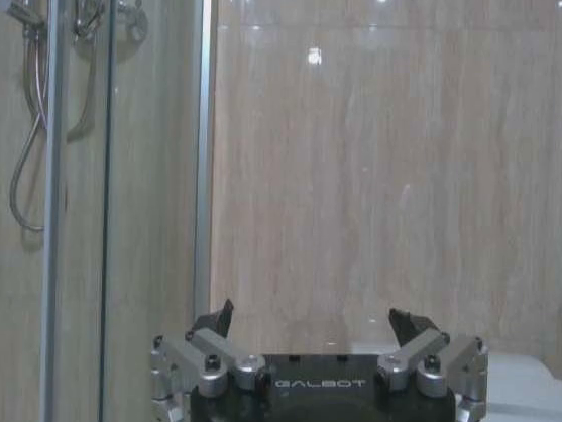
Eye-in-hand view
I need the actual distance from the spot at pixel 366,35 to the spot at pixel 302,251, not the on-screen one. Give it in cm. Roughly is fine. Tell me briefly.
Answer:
Estimated: 46 cm.
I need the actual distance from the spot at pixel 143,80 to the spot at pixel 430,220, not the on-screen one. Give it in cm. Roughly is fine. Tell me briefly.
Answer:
Estimated: 70 cm.
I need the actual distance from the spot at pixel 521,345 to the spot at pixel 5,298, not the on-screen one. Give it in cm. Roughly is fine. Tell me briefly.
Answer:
Estimated: 135 cm.
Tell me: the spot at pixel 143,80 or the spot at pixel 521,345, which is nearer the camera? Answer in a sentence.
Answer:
That would be the spot at pixel 143,80.
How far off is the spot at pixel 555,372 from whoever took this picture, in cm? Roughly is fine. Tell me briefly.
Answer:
Estimated at 77 cm.
